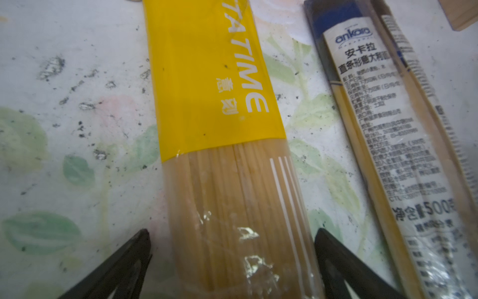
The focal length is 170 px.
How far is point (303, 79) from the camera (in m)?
0.150
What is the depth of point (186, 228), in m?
0.081
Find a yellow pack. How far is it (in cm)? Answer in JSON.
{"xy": [214, 98], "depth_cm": 9.4}
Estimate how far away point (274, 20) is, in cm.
16.1
